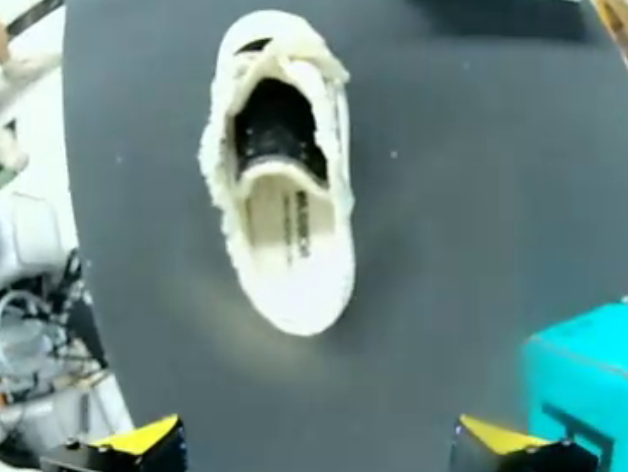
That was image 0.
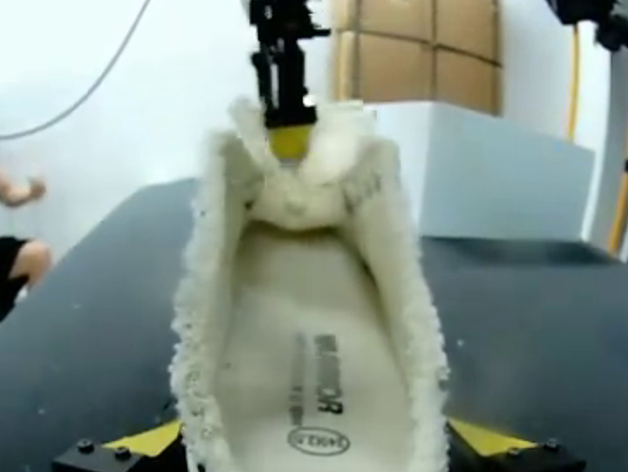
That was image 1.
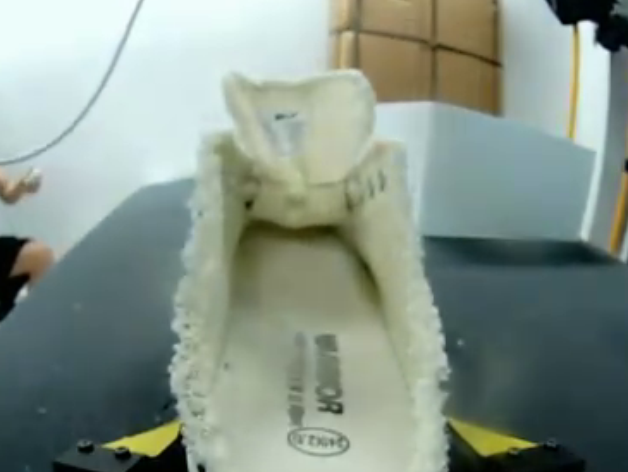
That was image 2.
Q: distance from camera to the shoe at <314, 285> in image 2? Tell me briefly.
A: I'd estimate 0.137 m.
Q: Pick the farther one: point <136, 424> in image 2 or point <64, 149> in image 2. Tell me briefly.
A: Point <64, 149> in image 2 is farther.
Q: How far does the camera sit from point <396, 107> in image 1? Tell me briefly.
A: About 0.411 m from the camera.
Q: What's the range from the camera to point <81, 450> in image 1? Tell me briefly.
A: 0.067 m.
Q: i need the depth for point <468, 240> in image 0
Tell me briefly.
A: Roughly 0.293 m from the viewpoint.
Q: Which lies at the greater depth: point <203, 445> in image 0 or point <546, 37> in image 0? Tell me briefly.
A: Point <546, 37> in image 0, it's more distant.
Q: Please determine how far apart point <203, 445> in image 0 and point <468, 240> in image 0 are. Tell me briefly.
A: ~0.294 m
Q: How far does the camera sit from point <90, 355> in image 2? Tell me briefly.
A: 0.158 m or so.
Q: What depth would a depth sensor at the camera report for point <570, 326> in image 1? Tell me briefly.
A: About 0.207 m.
